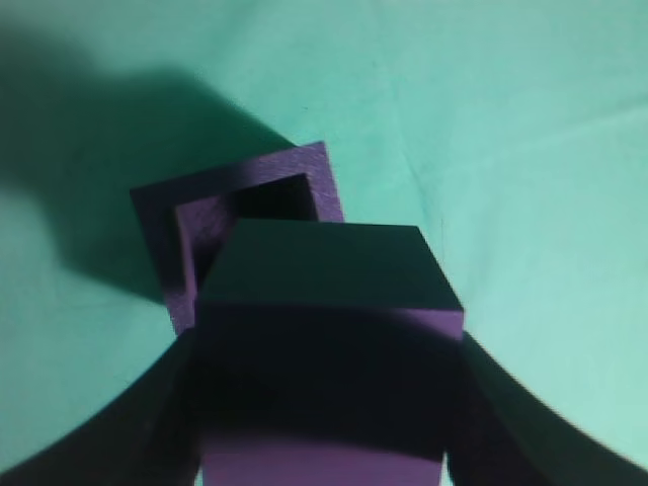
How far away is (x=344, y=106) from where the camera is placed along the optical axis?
0.30 metres

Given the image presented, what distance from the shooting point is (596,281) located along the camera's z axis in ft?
1.12

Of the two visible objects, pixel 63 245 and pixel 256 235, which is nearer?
pixel 256 235

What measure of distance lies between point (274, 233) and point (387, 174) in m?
0.18

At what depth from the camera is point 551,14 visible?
0.32 meters

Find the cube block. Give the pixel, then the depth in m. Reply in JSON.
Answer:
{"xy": [329, 335], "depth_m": 0.101}

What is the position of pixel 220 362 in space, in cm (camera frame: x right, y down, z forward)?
(-2.2, 2.8, 10.3)

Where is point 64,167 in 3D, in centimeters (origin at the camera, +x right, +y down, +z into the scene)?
(-14.2, -3.1, 27.2)

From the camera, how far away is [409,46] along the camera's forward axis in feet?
1.00

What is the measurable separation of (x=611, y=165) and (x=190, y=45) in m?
0.28

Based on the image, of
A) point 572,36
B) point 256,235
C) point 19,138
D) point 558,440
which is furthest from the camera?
point 572,36

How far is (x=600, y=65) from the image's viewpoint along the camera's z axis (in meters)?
0.33

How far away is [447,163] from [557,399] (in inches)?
7.15

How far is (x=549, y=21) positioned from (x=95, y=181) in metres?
0.29

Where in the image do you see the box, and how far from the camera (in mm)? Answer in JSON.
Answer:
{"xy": [157, 217], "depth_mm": 208}

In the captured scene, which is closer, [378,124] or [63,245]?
[63,245]

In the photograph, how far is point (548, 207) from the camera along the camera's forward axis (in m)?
0.33

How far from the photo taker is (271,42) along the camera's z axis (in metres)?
0.29

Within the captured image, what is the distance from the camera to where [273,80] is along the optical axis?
290mm
